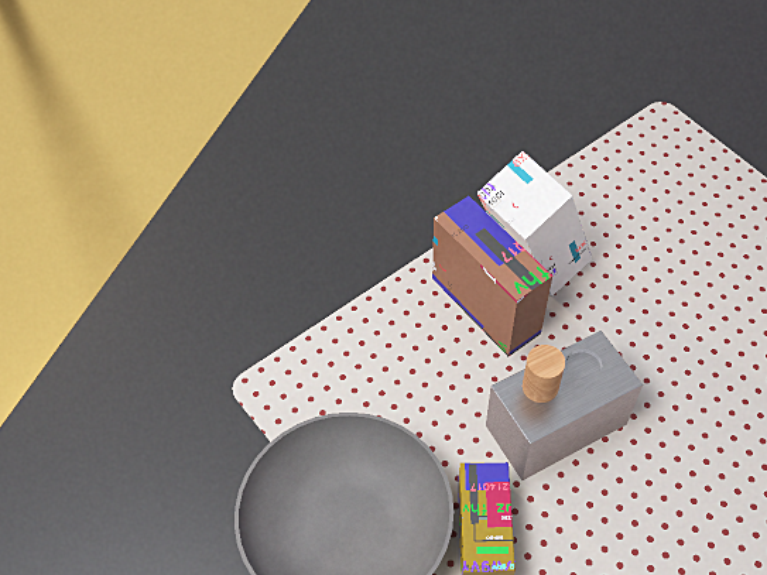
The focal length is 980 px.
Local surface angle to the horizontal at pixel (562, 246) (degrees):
90
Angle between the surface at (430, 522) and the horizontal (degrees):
43
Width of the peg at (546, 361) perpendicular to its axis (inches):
1
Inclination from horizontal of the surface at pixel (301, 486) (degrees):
27
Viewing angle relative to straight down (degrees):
34
